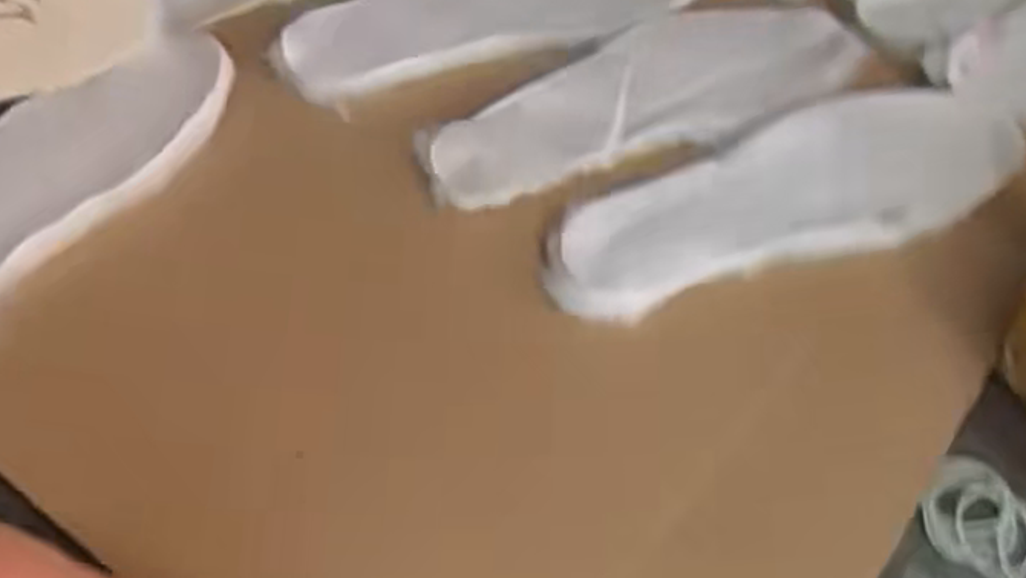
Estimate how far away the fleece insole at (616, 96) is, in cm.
62.4
